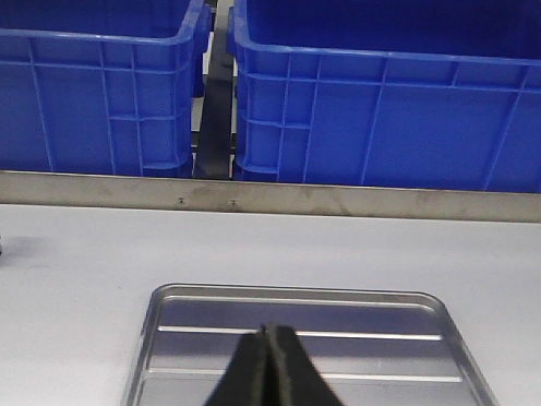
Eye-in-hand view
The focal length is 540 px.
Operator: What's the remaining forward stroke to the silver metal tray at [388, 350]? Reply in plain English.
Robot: Counting only the direction the gripper points, the silver metal tray is ahead of the jaw tips by 0.242 meters.
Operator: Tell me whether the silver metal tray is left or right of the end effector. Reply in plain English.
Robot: To grasp the silver metal tray, the jaws have to slide right.
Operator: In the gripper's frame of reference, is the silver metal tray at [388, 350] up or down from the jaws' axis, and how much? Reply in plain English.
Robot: The TCP, moving up or down in the gripper frame to center on the silver metal tray at [388, 350], needs to go 0.156 meters down.
